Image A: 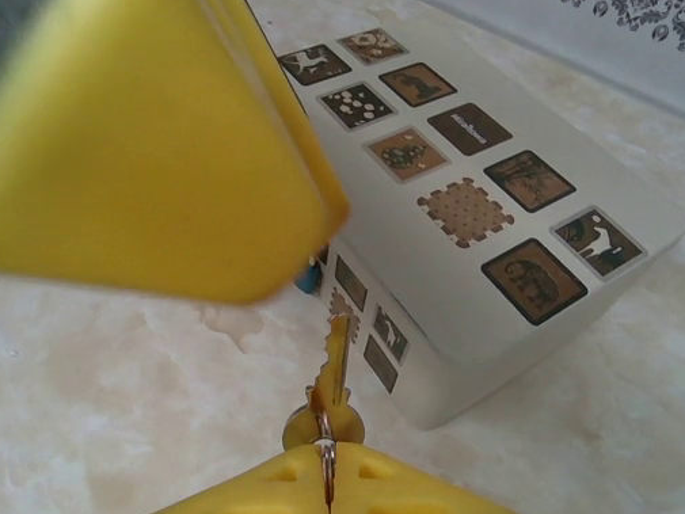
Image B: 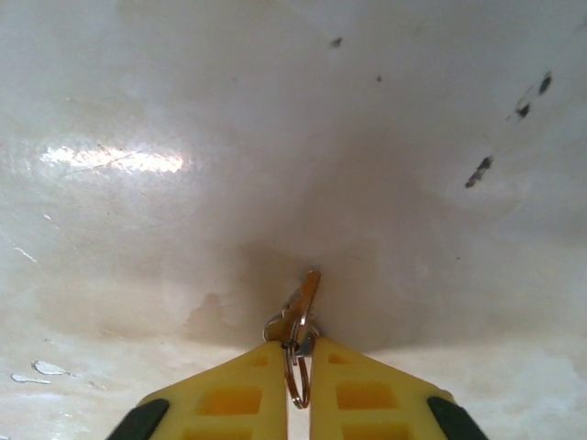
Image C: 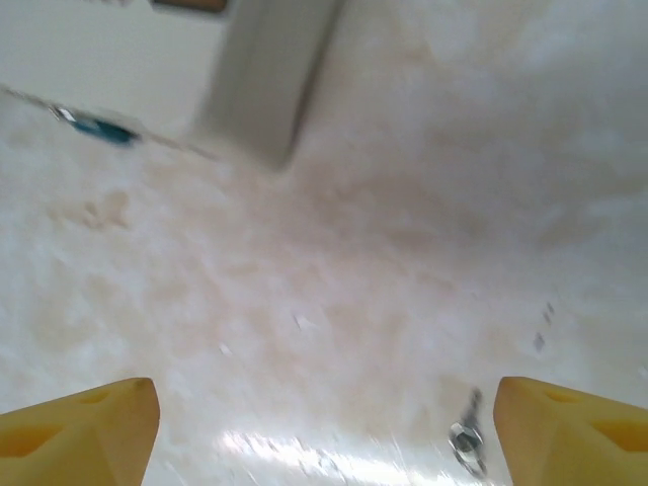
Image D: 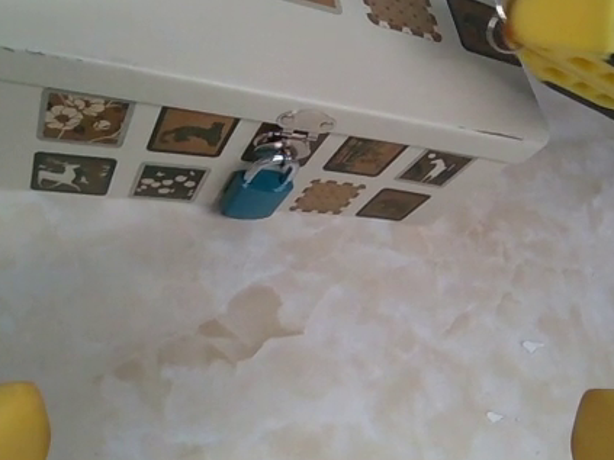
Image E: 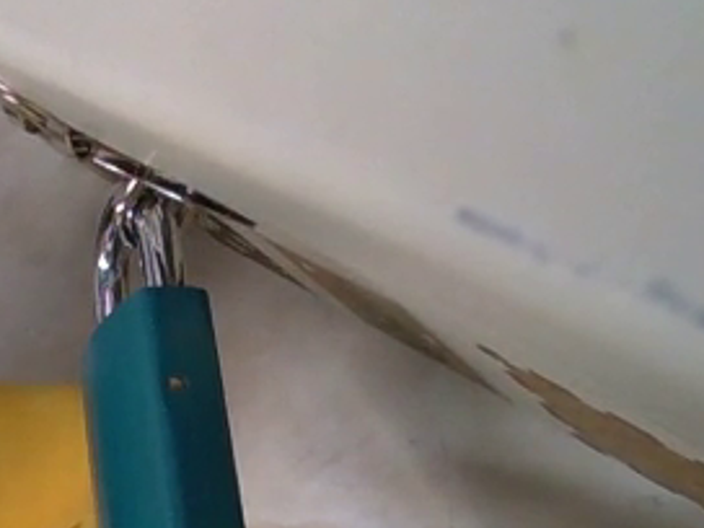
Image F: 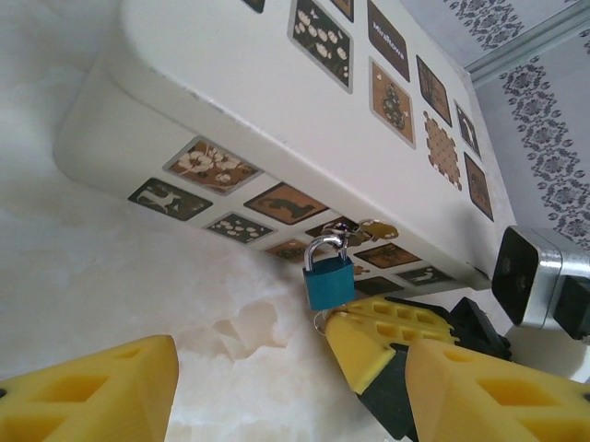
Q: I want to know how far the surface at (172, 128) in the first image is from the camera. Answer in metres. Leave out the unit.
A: 0.046
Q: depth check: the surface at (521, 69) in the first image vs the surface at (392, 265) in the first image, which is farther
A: surface at (521, 69) in the first image
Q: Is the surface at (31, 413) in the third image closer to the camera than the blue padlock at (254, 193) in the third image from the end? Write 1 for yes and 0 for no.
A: 1
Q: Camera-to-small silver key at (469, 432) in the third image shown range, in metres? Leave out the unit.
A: 0.184
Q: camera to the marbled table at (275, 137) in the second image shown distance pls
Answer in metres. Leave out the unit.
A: 0.060
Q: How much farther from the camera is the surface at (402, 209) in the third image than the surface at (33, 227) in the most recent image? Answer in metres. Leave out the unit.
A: 0.069
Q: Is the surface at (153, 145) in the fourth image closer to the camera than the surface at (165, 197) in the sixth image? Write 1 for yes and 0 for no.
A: 0
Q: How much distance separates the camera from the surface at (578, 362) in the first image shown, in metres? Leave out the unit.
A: 0.335
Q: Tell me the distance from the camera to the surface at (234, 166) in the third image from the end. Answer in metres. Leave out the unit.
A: 0.230
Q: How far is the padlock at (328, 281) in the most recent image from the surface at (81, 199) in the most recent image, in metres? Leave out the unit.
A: 0.116
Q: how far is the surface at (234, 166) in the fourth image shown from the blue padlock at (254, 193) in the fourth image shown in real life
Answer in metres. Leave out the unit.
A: 0.014
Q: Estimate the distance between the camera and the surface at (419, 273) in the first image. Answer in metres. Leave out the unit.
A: 0.258
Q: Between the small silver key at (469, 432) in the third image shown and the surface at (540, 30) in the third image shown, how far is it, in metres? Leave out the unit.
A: 0.194
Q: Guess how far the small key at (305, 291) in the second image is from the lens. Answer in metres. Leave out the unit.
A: 0.080
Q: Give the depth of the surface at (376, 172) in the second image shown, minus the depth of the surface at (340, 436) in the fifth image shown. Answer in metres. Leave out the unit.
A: -0.078
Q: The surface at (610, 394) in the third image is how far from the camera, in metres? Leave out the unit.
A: 0.168
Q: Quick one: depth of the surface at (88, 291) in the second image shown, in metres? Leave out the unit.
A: 0.083
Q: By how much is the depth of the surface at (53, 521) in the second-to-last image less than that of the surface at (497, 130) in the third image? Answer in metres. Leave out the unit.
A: 0.057
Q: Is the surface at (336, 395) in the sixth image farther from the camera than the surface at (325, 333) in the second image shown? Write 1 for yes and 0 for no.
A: 1
